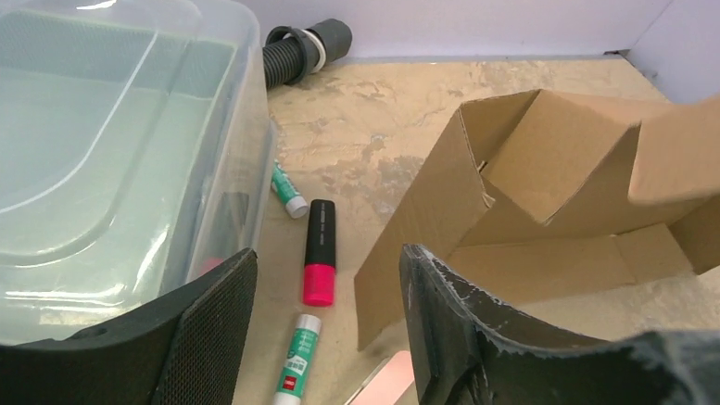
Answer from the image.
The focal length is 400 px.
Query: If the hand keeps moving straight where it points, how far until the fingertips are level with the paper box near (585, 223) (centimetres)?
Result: 14.6 cm.
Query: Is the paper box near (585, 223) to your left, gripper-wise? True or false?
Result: False.
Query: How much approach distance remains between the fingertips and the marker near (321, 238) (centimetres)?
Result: 12.7 cm.
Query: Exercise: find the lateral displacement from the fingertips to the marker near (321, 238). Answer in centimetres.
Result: 2.3 cm left.
